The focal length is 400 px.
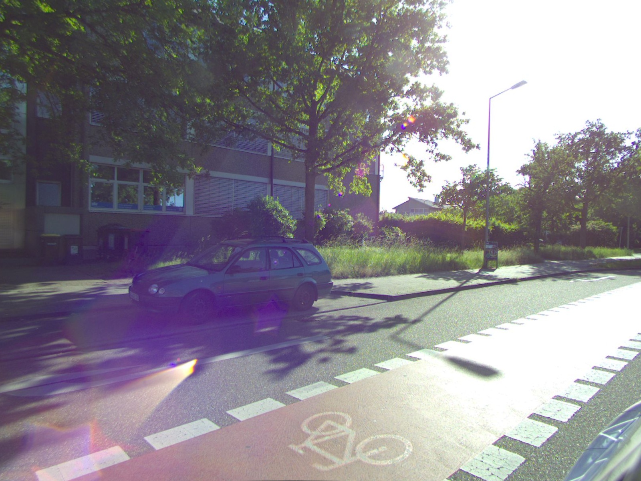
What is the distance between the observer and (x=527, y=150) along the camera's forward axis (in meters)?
31.4

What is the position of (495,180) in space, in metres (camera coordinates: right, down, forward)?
(9.49, -3.11, 22.33)

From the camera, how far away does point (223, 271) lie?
276 inches

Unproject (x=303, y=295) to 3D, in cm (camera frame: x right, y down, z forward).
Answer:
(-37, 110, 828)

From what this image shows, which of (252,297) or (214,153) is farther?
(214,153)

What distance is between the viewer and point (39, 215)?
42.8ft

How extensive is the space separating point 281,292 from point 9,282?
663 cm

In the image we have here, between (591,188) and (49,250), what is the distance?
41603 mm

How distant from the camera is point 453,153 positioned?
50.5 feet

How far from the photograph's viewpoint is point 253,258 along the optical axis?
30.5 ft

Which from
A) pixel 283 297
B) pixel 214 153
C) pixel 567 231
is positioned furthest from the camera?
pixel 567 231

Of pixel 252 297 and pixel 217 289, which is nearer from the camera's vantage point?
pixel 217 289

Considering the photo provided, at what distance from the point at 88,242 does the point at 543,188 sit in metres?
31.0

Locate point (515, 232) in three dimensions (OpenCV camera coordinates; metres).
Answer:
(16.65, -0.65, 35.34)

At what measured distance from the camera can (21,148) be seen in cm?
1320

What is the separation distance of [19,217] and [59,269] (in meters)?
5.59

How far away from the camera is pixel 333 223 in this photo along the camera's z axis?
92.5 feet

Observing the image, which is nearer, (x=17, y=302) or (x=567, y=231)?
(x=17, y=302)

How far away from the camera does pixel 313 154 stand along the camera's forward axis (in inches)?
584

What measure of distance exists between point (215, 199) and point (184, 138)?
1551 centimetres

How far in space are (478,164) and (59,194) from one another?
2187 centimetres

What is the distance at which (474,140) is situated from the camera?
644 inches

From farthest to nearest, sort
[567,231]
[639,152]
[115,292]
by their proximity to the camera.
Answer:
1. [567,231]
2. [639,152]
3. [115,292]
